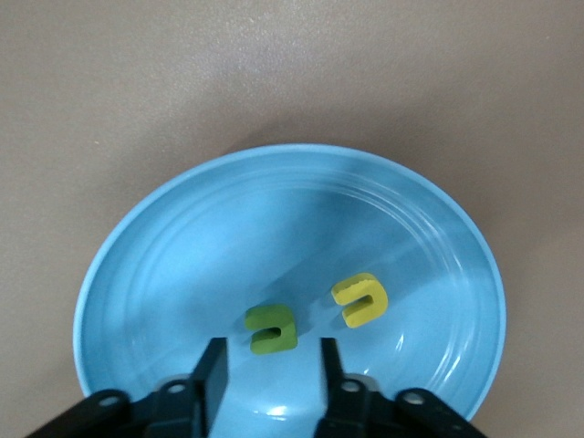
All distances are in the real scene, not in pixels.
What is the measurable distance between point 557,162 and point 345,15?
124mm

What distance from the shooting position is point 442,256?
169mm

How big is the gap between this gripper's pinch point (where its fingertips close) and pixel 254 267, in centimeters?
4.2

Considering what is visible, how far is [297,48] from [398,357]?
0.162 meters

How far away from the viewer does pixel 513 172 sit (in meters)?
0.171

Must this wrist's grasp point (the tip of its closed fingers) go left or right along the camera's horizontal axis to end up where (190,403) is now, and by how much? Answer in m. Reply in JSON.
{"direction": "left", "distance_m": 0.022}

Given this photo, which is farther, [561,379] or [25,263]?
[561,379]

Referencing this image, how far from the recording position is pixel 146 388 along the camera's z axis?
17.8 cm

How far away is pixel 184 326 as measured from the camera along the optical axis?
0.576ft

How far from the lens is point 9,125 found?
0.149 m

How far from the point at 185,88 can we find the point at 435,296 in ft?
0.505

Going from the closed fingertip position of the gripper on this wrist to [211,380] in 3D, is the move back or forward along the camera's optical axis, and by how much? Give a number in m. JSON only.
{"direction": "back", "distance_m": 0.035}

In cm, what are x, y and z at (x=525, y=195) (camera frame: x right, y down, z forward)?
(11.5, -1.4, 17.5)

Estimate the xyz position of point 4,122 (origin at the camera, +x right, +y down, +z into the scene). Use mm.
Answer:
(-123, -42, 148)

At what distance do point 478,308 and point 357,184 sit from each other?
88 millimetres

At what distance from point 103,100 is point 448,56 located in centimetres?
15.0

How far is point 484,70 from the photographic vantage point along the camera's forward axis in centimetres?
15.6

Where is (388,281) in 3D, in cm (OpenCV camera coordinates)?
(4.7, 2.9, 17.6)

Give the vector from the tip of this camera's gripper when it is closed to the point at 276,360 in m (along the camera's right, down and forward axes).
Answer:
(0.001, 0.010, 0.022)

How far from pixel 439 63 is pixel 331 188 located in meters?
0.072

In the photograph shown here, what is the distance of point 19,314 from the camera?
0.174 m

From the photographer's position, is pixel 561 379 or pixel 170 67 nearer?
pixel 170 67

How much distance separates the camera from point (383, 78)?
0.154 meters

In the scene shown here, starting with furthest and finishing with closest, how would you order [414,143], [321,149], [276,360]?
1. [276,360]
2. [414,143]
3. [321,149]

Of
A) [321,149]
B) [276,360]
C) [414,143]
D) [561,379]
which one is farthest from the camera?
[561,379]

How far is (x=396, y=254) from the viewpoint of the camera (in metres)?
0.171

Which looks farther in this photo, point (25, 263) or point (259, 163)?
point (25, 263)
